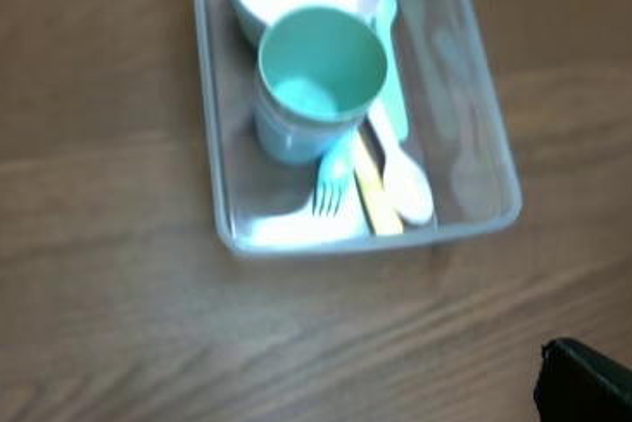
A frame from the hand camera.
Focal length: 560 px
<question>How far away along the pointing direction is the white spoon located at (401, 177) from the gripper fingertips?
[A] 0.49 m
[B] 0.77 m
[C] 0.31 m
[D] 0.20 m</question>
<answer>C</answer>
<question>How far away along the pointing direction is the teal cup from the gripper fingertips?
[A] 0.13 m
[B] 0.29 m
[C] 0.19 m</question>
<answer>B</answer>
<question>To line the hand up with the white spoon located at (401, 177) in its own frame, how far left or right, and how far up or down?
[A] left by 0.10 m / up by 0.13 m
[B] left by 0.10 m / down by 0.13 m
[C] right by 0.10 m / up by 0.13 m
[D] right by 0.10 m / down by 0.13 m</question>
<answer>D</answer>
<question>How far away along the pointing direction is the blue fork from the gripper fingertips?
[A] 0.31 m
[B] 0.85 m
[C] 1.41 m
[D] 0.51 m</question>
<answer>A</answer>
